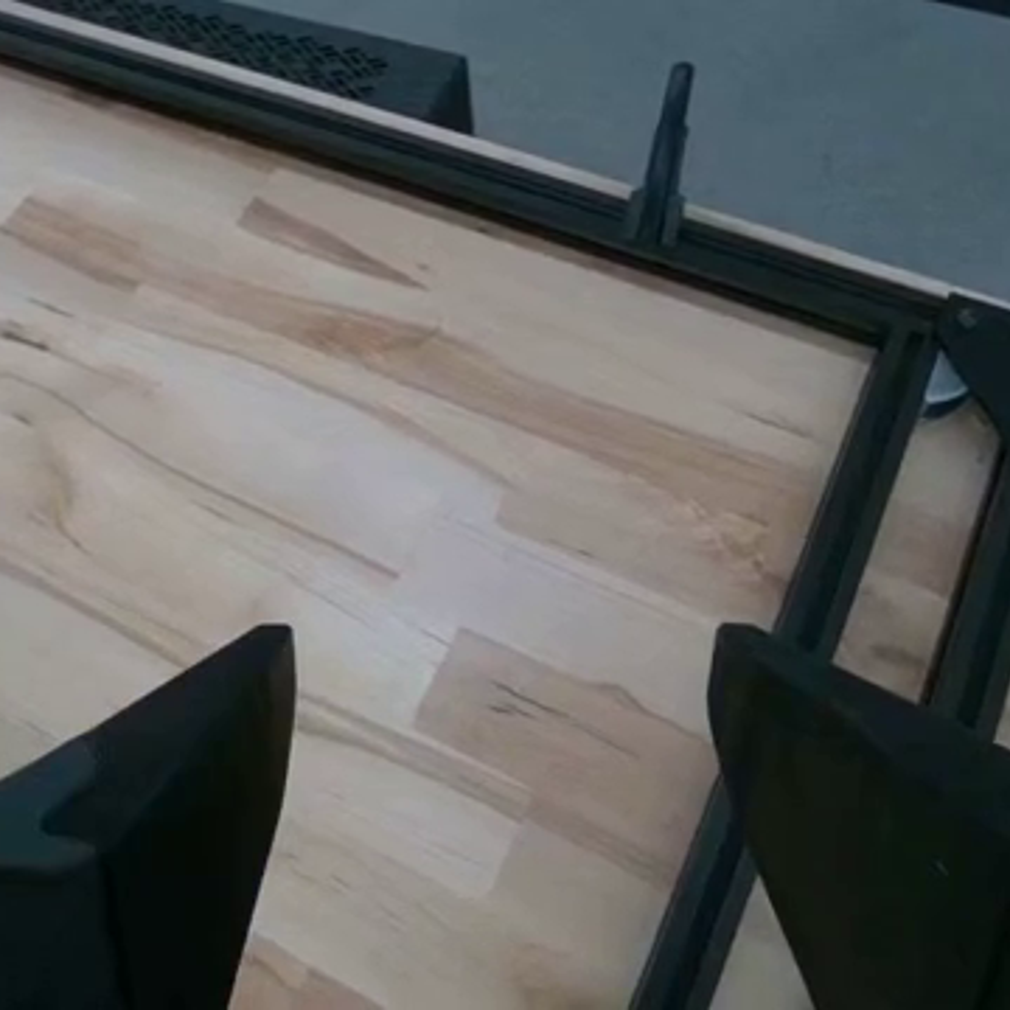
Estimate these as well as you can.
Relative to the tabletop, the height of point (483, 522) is 0.0 centimeters.
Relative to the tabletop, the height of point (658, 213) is 2.7 centimeters.
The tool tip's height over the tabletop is 23.5 centimeters.
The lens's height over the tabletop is 34.3 centimeters.
